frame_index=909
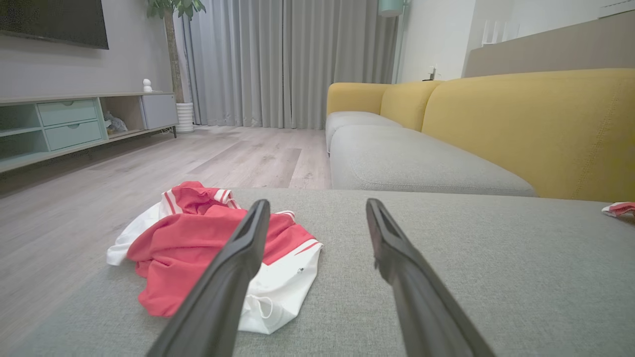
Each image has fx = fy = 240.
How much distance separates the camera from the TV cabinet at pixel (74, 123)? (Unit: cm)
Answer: 157.5
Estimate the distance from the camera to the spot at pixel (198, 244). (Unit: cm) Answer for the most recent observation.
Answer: 24.1
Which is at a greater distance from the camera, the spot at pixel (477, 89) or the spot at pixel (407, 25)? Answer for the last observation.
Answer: spot at pixel (407, 25)
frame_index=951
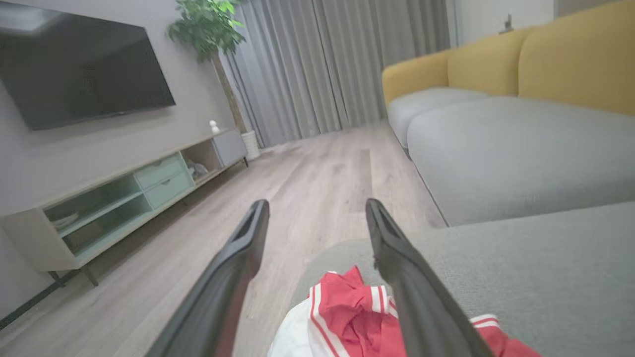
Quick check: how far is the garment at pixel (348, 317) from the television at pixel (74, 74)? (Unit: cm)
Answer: 225.9
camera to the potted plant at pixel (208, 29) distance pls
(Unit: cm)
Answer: 262.2
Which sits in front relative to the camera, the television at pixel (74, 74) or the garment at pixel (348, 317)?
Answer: garment
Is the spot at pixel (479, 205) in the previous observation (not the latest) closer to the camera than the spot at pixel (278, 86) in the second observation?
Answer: yes
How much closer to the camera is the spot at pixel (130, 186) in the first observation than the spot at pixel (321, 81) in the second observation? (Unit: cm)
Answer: 202.7
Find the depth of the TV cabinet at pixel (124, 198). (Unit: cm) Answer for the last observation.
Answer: 156.4
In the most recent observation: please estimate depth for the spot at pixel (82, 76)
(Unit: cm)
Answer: 156.0
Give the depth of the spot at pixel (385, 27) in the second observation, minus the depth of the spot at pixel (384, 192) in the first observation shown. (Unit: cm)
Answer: 258.7
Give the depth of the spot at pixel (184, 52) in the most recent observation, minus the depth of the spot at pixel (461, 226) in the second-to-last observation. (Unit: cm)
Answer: 231.2
